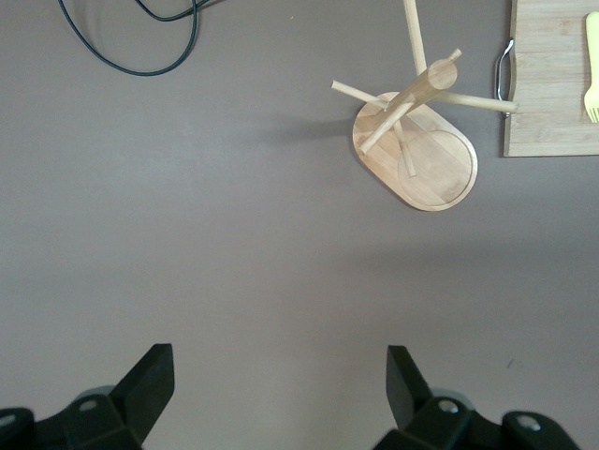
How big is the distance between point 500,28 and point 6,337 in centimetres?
98.3

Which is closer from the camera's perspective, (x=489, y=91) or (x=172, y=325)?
(x=489, y=91)

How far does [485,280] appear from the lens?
615mm

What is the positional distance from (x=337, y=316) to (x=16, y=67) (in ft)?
2.186

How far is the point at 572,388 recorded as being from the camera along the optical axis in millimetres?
639

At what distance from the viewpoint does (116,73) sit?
0.580 metres

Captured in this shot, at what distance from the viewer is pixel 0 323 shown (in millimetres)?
643

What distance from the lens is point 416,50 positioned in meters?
0.318

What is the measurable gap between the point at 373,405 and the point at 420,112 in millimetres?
511

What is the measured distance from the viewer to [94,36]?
57.2 centimetres

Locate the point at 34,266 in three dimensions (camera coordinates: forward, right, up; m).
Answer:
(0.627, -0.468, -0.066)

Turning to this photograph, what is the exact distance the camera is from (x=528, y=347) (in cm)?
63.0

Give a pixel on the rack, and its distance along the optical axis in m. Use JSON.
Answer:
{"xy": [440, 164], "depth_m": 0.580}

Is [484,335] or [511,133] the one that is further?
[484,335]

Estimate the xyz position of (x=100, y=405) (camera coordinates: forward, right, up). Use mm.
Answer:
(105, -59, -51)

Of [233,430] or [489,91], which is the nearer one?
[489,91]

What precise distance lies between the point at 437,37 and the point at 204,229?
48.3cm

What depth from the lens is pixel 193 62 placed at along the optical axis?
57.5 centimetres
